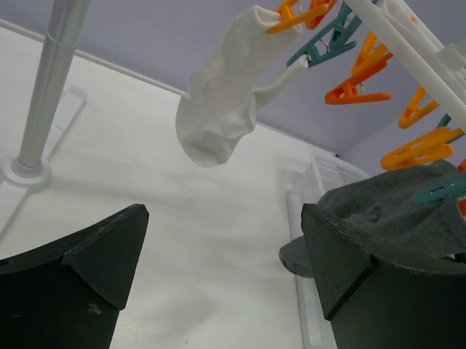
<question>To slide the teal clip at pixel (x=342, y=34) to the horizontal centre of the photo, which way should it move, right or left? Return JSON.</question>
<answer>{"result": "left"}</answer>
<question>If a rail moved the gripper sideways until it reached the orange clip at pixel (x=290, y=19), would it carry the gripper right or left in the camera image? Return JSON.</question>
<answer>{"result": "right"}</answer>
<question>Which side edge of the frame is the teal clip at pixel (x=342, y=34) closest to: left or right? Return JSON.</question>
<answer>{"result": "right"}</answer>
